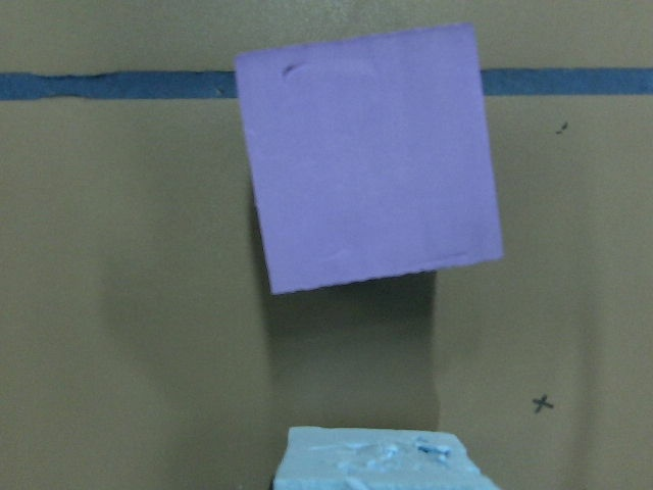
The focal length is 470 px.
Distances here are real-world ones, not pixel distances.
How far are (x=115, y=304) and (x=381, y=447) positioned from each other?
0.354ft

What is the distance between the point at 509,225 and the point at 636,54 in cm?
8.1

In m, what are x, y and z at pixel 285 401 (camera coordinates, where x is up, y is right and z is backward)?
(-0.061, -0.016, -0.181)

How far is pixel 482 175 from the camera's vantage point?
0.388 feet

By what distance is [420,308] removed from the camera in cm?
18.1

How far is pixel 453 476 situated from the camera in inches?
5.30

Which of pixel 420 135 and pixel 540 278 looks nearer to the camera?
pixel 420 135

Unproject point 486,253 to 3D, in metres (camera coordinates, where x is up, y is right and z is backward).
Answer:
(-0.003, 0.040, -0.119)

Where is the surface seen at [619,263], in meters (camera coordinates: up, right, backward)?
(-0.008, 0.113, -0.183)

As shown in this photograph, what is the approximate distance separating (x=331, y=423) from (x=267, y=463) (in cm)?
2.9

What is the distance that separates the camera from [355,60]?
115mm

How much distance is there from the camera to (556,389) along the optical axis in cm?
18.5

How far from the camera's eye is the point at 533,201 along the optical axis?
0.18 meters

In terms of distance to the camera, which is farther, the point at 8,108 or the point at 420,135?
the point at 8,108

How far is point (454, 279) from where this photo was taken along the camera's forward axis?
0.593ft

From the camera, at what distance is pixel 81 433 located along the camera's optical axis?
17.8 cm

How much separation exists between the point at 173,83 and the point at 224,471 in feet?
0.48

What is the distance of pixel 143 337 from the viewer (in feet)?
0.58

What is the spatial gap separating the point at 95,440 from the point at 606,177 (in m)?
0.22

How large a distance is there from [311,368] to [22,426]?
4.36 inches
